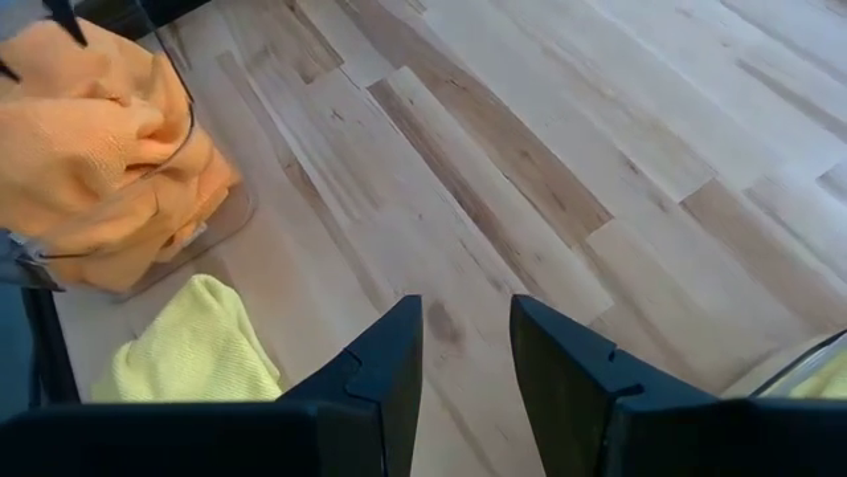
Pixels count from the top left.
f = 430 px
Align with the yellow towel at (195, 359): left or right?
Options: right | left
left
whats the distance to the orange towel at (95, 117) from the gripper fingers
Options: 44.2 cm | 24.8 cm
24.8 cm
From the tips of the fingers, how far forward along the approach axis is the yellow towel at (195, 359)?
Options: 10.1 cm | 7.1 cm | 14.4 cm
14.4 cm
